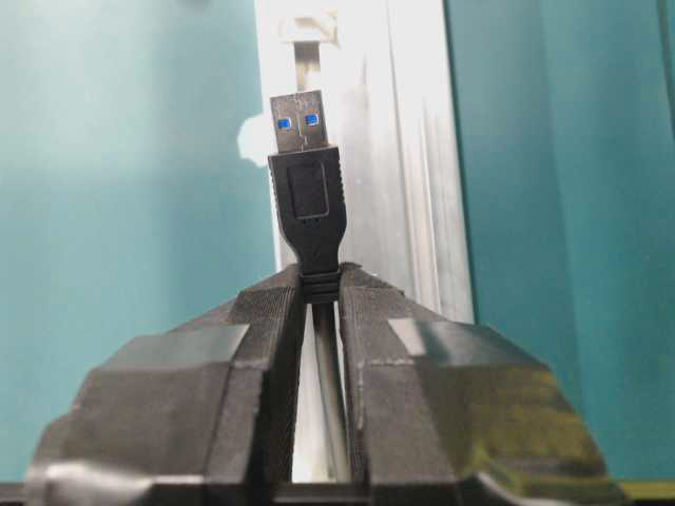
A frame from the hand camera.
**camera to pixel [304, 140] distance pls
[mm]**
158

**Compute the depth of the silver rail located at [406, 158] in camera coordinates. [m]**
0.215

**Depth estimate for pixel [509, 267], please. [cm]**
23.9

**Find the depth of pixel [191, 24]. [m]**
0.238

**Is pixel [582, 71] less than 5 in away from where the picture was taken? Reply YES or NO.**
NO.

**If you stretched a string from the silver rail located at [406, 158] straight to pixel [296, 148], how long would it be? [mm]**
66

